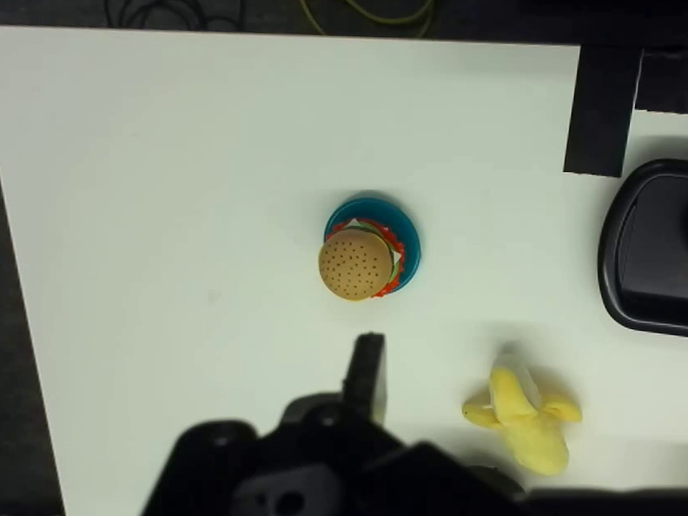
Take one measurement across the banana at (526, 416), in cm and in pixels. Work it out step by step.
True size ≈ 10.2 cm
Endpoints: (488, 386), (567, 449)
Size in pixels = √((567 - 488)² + (449 - 386)²) = 101 px
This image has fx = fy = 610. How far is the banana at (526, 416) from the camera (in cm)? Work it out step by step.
Distance = focal length × true size / size in pixels = 610 × 10.2 / 101 = 61.6 cm
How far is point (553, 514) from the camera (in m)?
0.09
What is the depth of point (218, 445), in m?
0.10
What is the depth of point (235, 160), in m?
0.62
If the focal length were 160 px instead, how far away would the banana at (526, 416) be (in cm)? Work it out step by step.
Distance = focal length × true size / size in pixels = 160 × 10.2 / 101 = 16.2 cm
